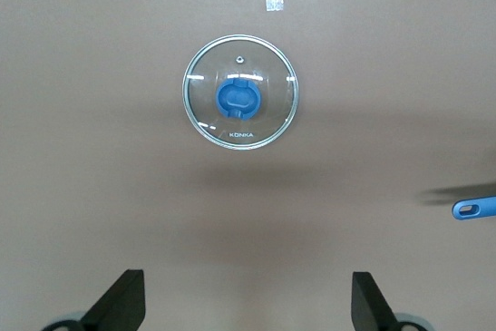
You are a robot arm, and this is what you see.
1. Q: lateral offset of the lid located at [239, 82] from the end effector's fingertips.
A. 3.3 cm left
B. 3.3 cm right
A. 3.3 cm left
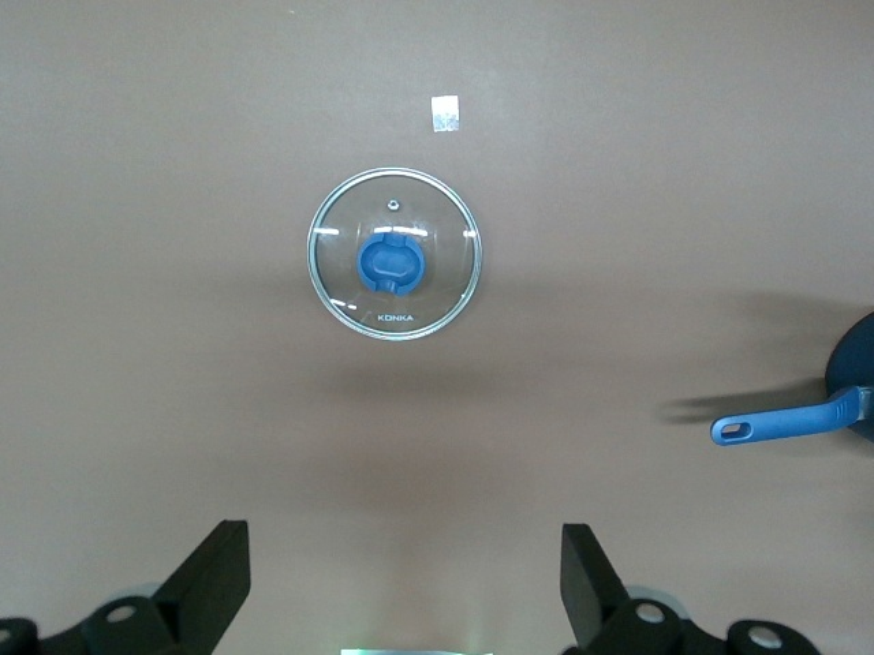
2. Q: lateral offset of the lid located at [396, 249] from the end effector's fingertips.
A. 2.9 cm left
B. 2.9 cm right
A. 2.9 cm left
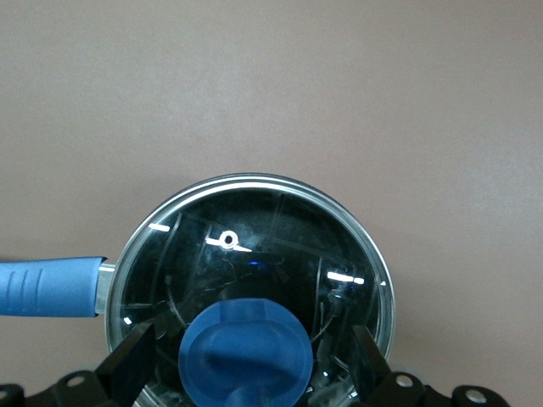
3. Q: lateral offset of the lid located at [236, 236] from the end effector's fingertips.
1.1 cm left
